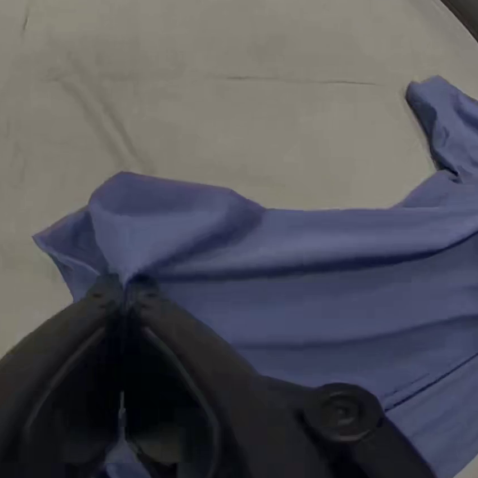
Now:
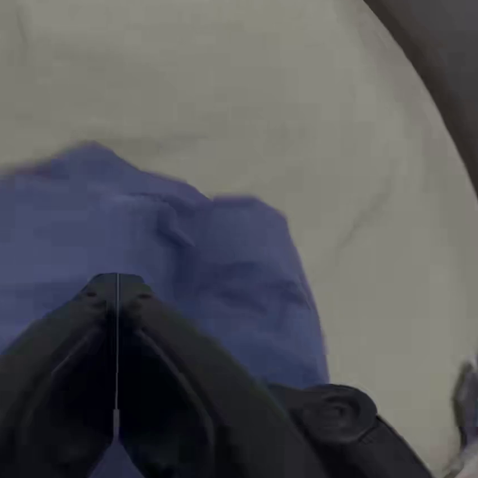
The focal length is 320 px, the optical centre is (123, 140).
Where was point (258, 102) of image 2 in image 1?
[398, 198]
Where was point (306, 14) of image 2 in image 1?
[389, 34]
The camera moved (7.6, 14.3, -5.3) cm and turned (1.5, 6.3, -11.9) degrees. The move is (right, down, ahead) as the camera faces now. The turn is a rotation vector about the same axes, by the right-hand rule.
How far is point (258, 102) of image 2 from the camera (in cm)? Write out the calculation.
In image 1: (398, 198)
Lens distortion: too large to triangulate
Depth by eye ≈ 29.2 cm
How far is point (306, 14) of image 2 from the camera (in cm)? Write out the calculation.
In image 1: (389, 34)
Lens distortion: too large to triangulate
Depth by eye ≈ 45.6 cm
